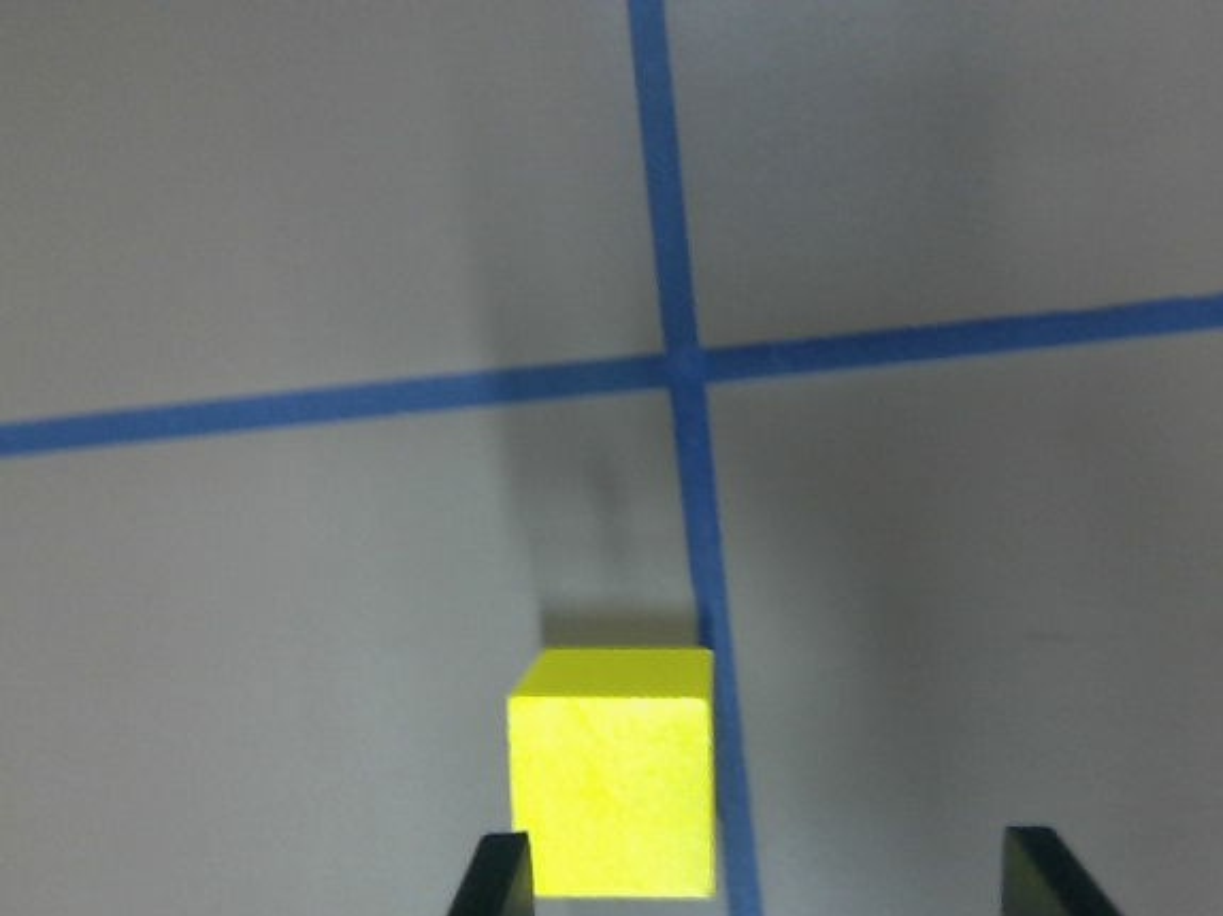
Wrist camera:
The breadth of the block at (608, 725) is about 4.8 cm.
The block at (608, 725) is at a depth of 23.8 cm.
